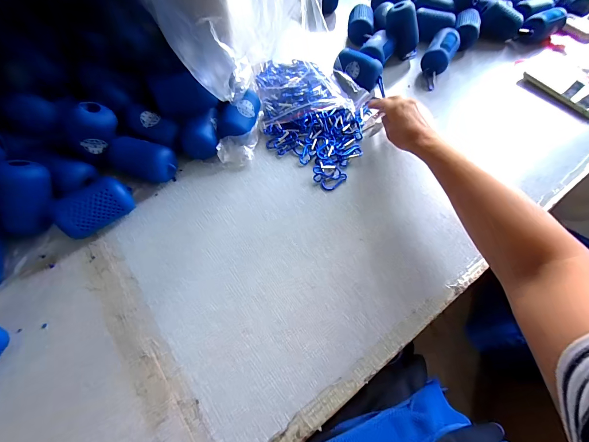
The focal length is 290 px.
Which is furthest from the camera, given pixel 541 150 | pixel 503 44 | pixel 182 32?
pixel 503 44

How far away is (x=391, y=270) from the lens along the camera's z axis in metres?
0.38

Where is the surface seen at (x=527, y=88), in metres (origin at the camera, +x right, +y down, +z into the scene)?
(0.477, -0.270, 0.591)

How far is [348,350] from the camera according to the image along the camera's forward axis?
0.33 meters

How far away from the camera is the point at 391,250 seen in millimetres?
394

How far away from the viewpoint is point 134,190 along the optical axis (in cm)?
43.3

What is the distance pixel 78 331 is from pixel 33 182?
0.19 m

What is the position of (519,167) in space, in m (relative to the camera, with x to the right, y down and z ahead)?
(0.415, -0.098, 0.534)

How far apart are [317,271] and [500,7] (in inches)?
28.97

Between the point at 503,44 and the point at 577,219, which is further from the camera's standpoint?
the point at 577,219

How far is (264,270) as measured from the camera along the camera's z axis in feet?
1.22

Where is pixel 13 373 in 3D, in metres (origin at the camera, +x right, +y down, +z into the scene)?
(-0.308, 0.167, 0.316)

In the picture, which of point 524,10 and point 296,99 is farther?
point 524,10

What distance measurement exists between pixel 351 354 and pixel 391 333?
2.18 inches

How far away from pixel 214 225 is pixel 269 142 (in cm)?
17.7

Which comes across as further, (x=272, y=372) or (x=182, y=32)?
(x=182, y=32)

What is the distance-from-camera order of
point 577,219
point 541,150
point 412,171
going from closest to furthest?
point 412,171, point 541,150, point 577,219

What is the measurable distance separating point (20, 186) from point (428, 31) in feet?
2.64

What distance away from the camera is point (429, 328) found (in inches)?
43.41

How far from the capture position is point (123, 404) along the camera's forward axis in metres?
0.30

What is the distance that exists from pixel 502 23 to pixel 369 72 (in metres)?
0.40

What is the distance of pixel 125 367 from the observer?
31.6 cm

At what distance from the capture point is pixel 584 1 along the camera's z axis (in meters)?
0.72
